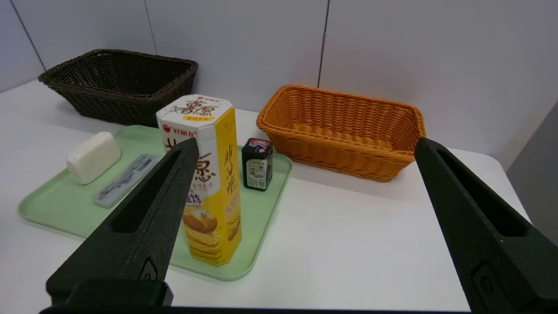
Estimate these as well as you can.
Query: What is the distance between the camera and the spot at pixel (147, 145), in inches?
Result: Approx. 22.5 inches.
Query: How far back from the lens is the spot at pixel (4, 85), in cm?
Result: Approx. 74.0 centimetres.
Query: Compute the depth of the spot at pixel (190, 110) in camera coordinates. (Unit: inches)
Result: Approx. 10.4 inches.
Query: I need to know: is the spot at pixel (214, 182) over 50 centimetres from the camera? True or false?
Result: False.
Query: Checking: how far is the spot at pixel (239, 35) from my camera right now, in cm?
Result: Approx. 60.0 centimetres.
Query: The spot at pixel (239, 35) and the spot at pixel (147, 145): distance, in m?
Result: Approx. 0.299 metres.
